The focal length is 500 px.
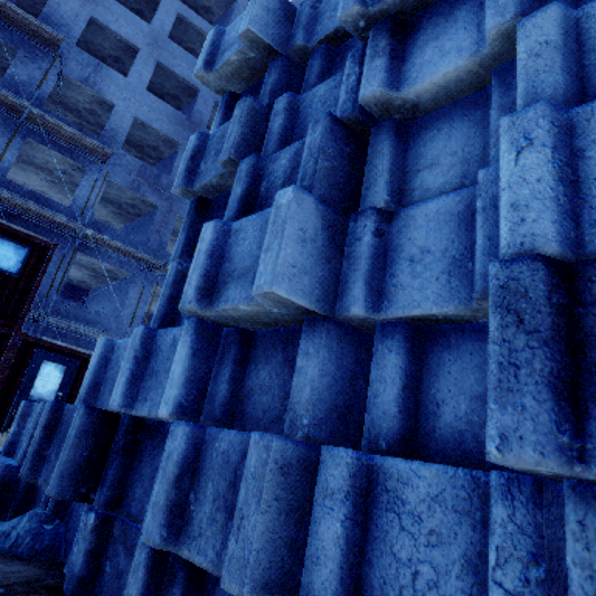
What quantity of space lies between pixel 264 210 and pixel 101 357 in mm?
1502

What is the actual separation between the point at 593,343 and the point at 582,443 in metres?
0.17

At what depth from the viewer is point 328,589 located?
50.1 inches

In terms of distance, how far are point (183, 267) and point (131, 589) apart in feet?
4.30

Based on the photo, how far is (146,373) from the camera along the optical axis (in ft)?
7.39

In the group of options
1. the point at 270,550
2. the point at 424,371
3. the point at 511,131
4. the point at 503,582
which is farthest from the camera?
the point at 424,371

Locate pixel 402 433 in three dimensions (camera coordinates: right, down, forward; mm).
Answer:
(279, 352, 1418)

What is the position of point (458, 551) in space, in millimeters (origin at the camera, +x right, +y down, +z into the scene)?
(331, 515, 1136)

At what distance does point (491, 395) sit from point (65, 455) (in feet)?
6.37

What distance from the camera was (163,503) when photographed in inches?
67.5

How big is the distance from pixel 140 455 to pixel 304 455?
3.37ft

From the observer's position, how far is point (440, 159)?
5.22ft

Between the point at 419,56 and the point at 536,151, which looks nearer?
the point at 536,151

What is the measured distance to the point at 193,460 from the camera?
176cm

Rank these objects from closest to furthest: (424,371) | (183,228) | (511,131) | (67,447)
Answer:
(511,131)
(424,371)
(67,447)
(183,228)

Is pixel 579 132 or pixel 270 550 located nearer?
pixel 579 132

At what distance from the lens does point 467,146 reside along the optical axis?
152 cm

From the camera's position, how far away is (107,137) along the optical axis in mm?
23744

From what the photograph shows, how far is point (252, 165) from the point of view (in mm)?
2117

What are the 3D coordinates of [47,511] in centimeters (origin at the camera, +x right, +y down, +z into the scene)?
(-130, 107, 269)

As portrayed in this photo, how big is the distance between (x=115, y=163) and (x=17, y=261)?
11954 mm

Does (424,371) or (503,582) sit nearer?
(503,582)

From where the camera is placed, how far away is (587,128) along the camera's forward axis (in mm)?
1045
